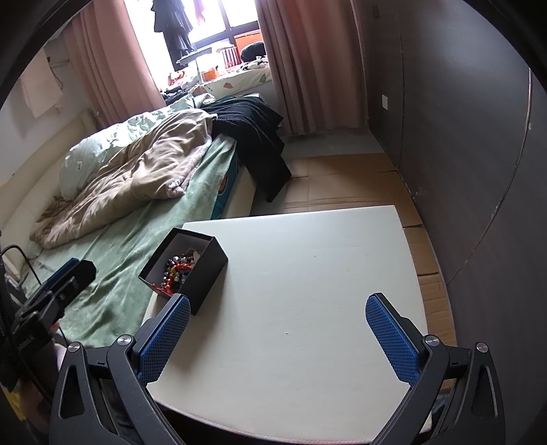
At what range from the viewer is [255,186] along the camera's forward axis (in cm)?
106.3

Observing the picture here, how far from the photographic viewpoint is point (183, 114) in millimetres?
768

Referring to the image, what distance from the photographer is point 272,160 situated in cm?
106.4

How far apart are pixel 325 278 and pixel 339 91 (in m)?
1.539

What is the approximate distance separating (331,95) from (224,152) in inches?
44.40

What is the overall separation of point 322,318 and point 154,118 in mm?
1605

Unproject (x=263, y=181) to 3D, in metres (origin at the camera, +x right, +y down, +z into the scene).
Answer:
(-0.069, -0.282, 1.076)

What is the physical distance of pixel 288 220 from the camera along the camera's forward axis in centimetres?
38.3

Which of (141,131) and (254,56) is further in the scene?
(254,56)

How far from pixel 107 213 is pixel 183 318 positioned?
700 mm

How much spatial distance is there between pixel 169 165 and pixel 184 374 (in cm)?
61.8

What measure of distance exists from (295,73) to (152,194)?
1.334 m

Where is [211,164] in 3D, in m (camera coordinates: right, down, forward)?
(-0.221, -0.240, 0.659)

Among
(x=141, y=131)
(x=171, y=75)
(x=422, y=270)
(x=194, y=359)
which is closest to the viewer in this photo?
(x=194, y=359)

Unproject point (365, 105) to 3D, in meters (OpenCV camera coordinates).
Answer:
(0.709, -1.036, 1.333)

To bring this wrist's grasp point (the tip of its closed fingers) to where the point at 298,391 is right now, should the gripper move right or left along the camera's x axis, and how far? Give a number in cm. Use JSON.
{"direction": "right", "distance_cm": 2.5}

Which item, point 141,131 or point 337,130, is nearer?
point 141,131

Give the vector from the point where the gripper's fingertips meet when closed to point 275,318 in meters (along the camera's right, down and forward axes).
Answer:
(-0.002, 0.075, 0.141)

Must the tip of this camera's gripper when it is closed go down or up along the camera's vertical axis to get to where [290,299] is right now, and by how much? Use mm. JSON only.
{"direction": "down", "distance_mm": 52}

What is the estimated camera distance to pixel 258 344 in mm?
249

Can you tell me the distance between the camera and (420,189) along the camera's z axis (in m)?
0.806

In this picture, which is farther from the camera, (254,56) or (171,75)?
(171,75)

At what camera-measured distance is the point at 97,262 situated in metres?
0.447

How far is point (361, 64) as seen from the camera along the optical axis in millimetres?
1058

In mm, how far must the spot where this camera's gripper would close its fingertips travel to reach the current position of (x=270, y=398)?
173

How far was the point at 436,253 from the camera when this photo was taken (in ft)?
2.273

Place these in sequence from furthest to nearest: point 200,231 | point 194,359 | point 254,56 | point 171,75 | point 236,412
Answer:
point 171,75
point 254,56
point 200,231
point 194,359
point 236,412
